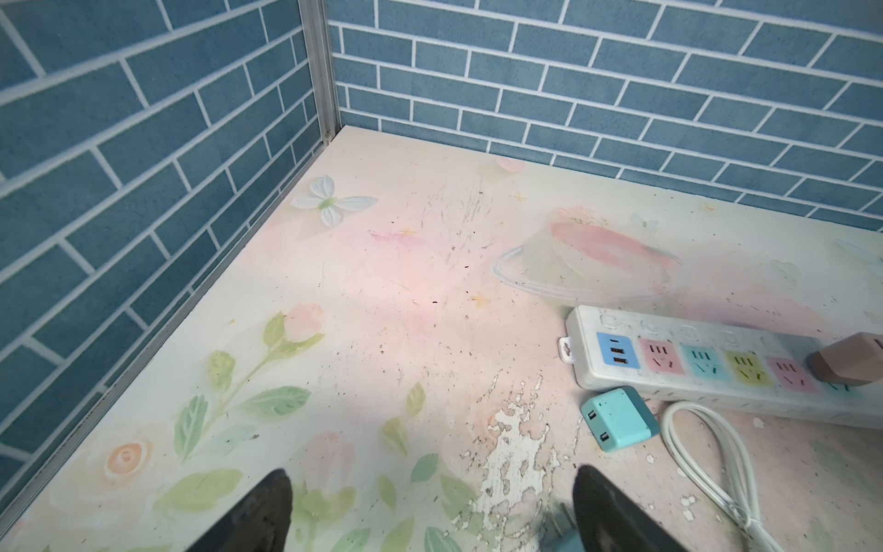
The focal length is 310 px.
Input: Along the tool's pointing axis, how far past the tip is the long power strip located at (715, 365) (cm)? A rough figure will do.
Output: 17 cm in the pointing direction.
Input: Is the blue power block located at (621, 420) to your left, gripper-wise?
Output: No.
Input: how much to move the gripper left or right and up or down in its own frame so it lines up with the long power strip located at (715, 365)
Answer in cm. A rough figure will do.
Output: The gripper should go 27 cm to the right and 10 cm down.
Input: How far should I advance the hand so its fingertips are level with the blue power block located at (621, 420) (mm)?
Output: 125 mm or so.
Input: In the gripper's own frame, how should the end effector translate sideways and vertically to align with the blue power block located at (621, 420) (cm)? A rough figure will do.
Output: To center the blue power block located at (621, 420) on the tool axis, the gripper moves 16 cm to the right and 12 cm down.
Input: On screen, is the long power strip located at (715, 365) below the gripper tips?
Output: No.
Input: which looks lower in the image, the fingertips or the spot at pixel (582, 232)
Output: In the image, the fingertips appear lower than the spot at pixel (582, 232).
